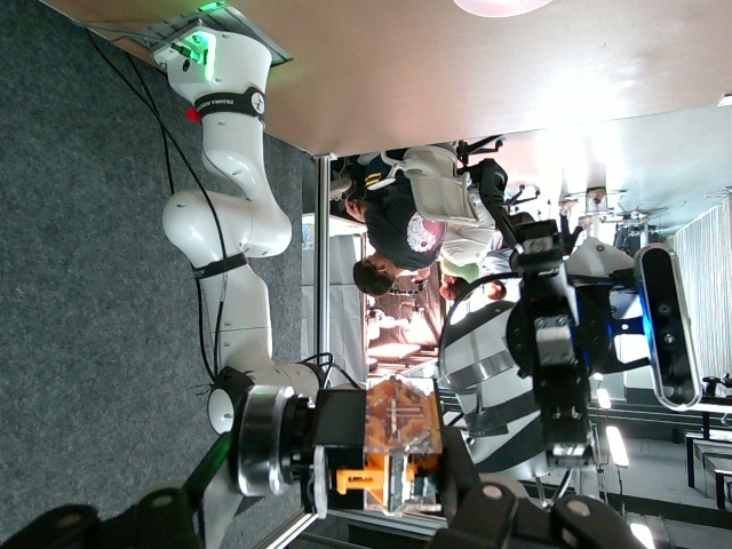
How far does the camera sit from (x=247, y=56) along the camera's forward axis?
2.652ft

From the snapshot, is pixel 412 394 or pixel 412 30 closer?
pixel 412 394

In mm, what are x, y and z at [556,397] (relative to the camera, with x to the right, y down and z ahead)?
(128, 81, 302)

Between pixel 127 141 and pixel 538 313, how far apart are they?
35.92 inches

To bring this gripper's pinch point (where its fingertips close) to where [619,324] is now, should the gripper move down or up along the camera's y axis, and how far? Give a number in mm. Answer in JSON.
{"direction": "up", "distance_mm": 29}

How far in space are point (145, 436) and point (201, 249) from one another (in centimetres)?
50.2

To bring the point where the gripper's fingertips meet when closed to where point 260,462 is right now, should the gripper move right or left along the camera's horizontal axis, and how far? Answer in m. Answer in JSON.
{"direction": "left", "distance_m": 0.022}

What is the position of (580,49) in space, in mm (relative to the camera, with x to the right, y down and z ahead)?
(423, -461, 883)

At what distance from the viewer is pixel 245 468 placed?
0.432 feet

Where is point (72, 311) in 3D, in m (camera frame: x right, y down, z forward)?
(-0.547, 0.060, 0.809)

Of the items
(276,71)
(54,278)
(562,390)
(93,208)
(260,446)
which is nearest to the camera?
(260,446)

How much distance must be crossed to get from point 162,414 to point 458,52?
100.4 cm

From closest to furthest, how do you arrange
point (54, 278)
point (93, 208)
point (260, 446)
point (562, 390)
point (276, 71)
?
point (260, 446) < point (562, 390) < point (54, 278) < point (93, 208) < point (276, 71)

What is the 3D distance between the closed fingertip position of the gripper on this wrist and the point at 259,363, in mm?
551

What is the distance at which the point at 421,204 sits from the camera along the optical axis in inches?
90.96

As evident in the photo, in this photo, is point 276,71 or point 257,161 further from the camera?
point 276,71

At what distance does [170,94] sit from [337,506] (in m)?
1.098

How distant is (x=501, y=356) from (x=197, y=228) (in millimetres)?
511

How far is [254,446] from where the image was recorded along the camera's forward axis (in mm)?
132

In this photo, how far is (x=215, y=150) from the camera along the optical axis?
31.00 inches

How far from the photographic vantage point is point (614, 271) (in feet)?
1.126

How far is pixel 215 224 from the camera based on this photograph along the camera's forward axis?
714 millimetres

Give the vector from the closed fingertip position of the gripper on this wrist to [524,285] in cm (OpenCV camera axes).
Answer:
(12.5, -5.8, 16.3)

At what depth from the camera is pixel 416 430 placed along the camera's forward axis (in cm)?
13.5

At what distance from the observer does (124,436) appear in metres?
0.899

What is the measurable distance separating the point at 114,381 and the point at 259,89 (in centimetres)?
64.0
